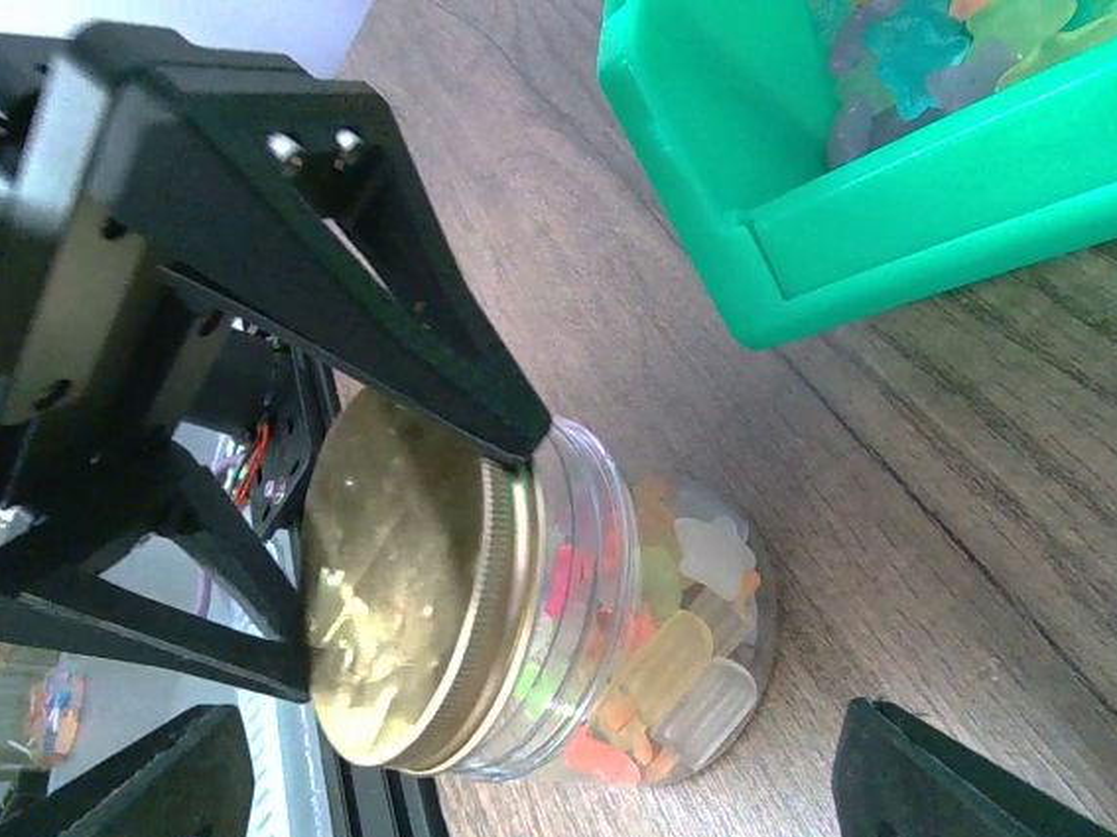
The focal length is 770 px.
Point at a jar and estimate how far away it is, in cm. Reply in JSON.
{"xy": [548, 619], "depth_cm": 13.6}
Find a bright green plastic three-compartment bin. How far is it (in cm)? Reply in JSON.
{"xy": [1049, 168], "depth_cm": 12.2}
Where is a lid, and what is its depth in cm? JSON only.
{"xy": [422, 556], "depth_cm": 14.6}
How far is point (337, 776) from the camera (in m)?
0.307
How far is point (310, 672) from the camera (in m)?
0.178
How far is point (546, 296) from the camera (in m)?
0.288
